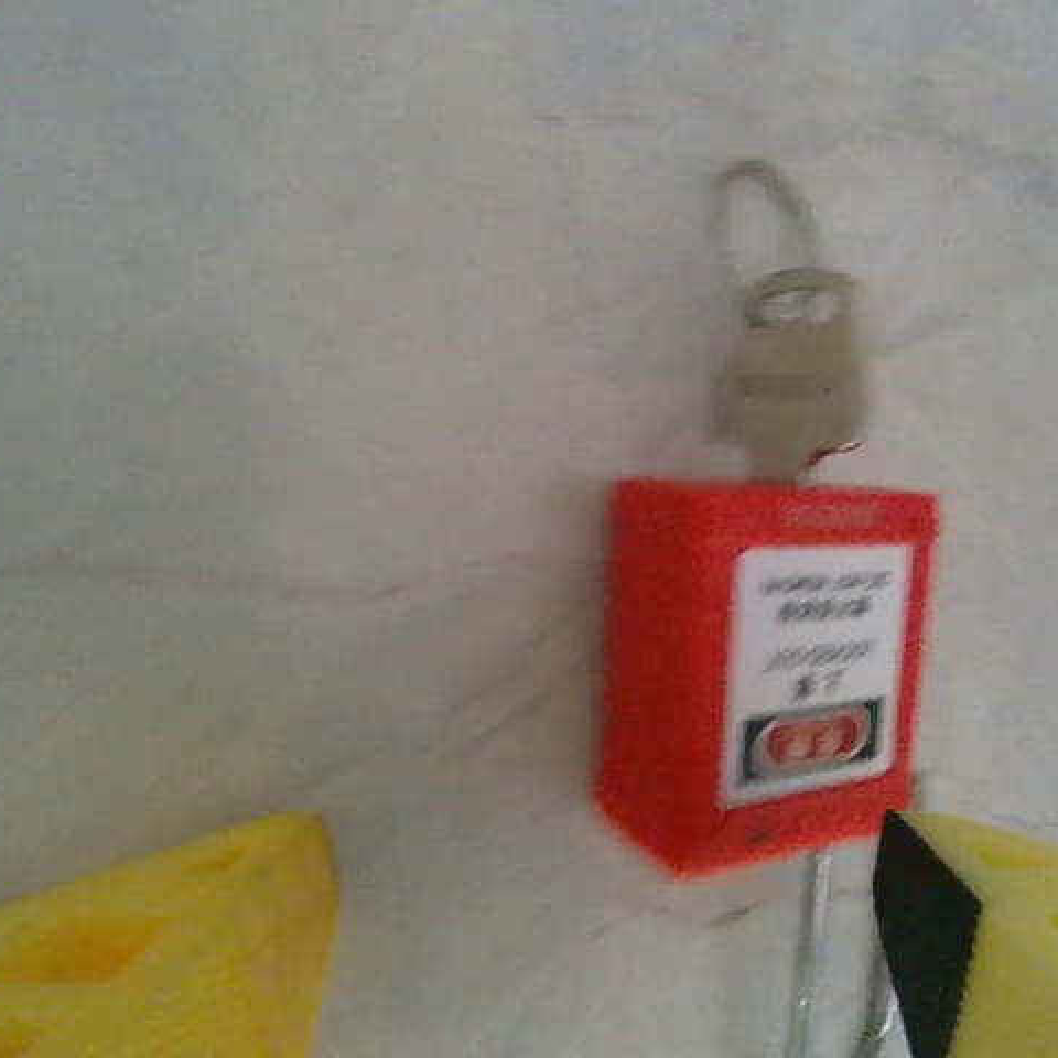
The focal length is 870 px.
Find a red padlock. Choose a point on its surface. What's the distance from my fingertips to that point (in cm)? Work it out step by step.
Where the fingertips would meet: pixel (607, 858), depth ≈ 9.3 cm
Red padlock: pixel (768, 605), depth ≈ 10.0 cm
Ahead = object depth - fingertip depth = 10.0 - 9.3 = 0.7 cm
Right of the fingertips ≈ 1.9 cm
Down from the fingertips ≈ -2.7 cm
Distance = sqrt(ahead^2 + right^2 + down^2) = sqrt(0.7^2 + 1.9^2 + (-2.7)^2) = 3.4 cm
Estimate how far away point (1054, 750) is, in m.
0.16
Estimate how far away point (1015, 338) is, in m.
0.15
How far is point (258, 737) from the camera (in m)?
0.09
